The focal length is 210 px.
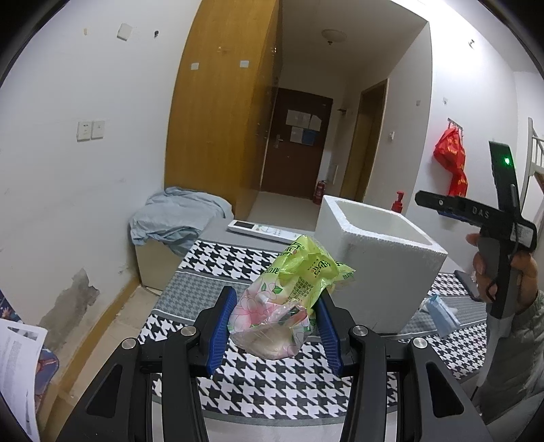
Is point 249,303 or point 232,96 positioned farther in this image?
point 232,96

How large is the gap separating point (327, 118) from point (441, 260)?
3.936 meters

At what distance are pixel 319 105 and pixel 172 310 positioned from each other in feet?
13.280

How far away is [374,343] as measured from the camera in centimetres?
6.4

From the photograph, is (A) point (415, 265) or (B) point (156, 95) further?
(B) point (156, 95)

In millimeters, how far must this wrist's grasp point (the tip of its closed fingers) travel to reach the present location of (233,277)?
257

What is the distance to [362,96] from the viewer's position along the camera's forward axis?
220.7cm

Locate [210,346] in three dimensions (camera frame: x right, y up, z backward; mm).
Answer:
(-23, -41, -68)

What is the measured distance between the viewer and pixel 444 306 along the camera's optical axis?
10.91 inches

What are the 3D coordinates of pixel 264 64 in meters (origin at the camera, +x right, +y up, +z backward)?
(-0.074, 1.325, -1.211)

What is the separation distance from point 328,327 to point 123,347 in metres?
0.085

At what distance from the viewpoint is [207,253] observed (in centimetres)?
42.7

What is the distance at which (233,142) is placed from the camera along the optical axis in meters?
1.303

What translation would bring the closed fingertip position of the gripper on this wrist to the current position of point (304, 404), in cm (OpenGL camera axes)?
(3.5, -15.4, -4.8)

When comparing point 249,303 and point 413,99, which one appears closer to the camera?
point 249,303

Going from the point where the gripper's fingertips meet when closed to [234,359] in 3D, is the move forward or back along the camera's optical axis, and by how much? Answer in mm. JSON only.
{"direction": "forward", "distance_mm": 94}

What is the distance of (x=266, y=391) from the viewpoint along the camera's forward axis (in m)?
0.190

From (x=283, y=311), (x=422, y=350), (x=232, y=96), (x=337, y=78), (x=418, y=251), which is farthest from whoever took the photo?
(x=337, y=78)

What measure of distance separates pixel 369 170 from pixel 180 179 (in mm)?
1929

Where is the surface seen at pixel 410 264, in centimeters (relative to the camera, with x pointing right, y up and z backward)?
(17.7, -3.6, -22.8)

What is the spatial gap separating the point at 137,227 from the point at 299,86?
3.655 m

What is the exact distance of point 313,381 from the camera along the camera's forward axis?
209mm

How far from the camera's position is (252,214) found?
9.305 ft

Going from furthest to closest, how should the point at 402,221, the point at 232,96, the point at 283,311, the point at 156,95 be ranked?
the point at 232,96 → the point at 156,95 → the point at 402,221 → the point at 283,311

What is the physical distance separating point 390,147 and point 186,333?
2.137 m

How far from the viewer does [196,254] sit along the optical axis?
42.0 cm

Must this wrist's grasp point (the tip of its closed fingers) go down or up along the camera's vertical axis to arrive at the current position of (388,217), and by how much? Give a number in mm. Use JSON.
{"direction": "up", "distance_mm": 73}
